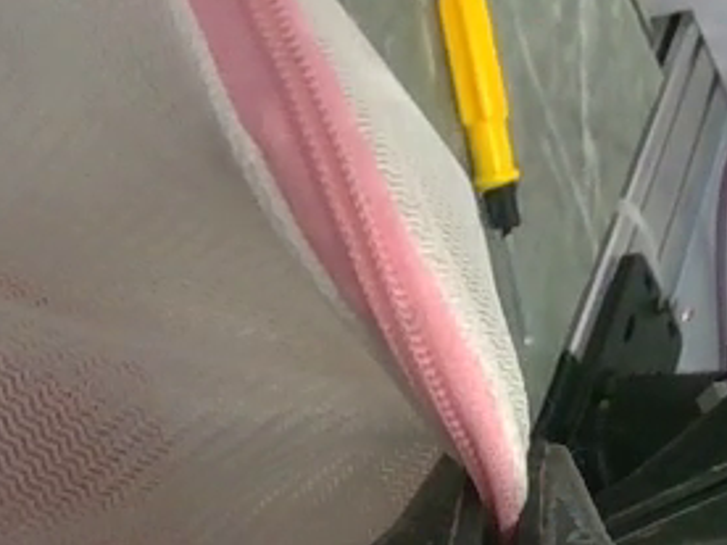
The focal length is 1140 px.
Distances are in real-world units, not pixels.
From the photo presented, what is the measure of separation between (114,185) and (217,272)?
0.66 inches

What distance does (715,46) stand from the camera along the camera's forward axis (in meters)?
0.679

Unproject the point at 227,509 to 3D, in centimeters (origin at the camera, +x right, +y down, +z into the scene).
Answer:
(-1.7, 3.1, 15.3)

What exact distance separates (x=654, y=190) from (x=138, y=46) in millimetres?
496

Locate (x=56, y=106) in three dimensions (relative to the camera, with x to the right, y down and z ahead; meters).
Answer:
(-0.037, -0.021, 0.153)

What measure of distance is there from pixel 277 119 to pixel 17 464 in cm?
5.9

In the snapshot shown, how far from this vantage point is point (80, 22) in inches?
5.94

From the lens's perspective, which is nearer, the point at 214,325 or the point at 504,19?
the point at 214,325

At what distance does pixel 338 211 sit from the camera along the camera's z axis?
0.409 feet

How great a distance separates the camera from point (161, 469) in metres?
0.154

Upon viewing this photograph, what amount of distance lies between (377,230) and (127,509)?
0.188 feet

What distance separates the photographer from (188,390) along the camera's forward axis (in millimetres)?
155

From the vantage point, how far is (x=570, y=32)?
552 mm

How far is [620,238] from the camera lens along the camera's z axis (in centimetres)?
57.0

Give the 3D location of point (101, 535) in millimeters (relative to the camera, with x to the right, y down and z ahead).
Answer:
(-33, 34, 153)

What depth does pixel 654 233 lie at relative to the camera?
0.600 metres

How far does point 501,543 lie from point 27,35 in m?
0.091

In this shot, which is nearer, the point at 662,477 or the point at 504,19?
the point at 662,477

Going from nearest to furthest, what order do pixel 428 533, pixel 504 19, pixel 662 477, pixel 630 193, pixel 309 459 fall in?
pixel 428 533, pixel 309 459, pixel 662 477, pixel 504 19, pixel 630 193

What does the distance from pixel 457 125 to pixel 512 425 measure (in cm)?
35.1

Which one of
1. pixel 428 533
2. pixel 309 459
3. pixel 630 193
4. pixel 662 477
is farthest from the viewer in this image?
pixel 630 193

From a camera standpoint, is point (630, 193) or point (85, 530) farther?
point (630, 193)

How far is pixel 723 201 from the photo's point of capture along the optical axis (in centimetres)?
68.7
